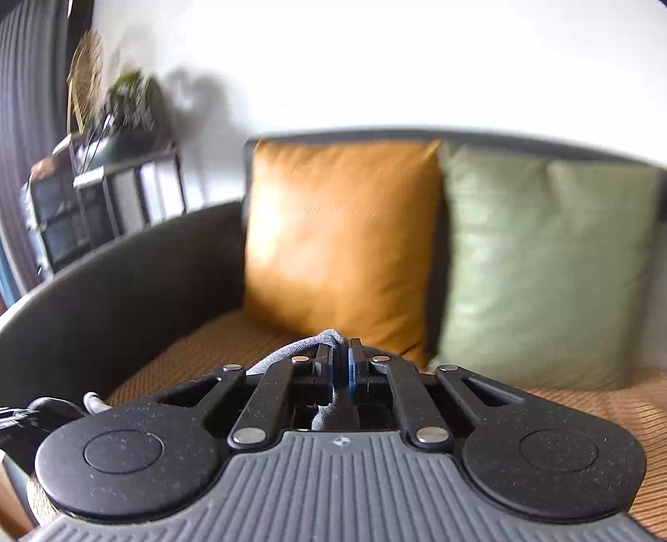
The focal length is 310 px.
Please verify whether the lens is less than 100cm from pixel (251, 350). Return a boolean.

True

Please verify whether the lens is less than 200cm from pixel (187, 167). Return a boolean.

True

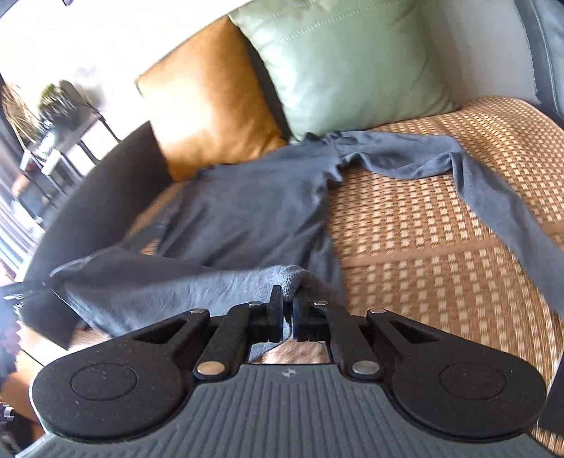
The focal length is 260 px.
Please verify whether the lens is less than 2.1cm from pixel (363, 391). Return a boolean.

False

Please verify whether the lens is less than 2.1cm from pixel (166, 407). Return a boolean.

False

